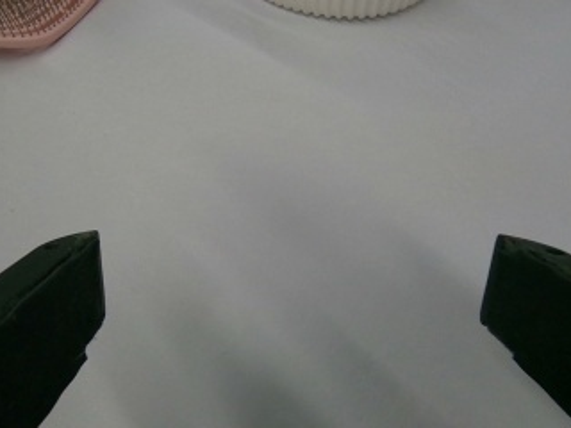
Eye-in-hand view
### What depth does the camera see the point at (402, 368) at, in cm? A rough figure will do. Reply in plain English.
The range from the camera to the point at (402, 368) is 13 centimetres.

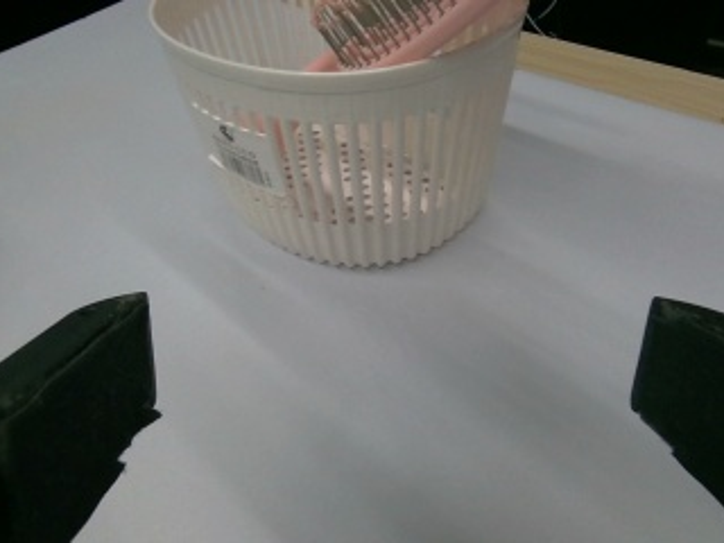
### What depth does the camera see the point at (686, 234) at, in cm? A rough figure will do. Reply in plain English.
The range from the camera to the point at (686, 234) is 23 centimetres.

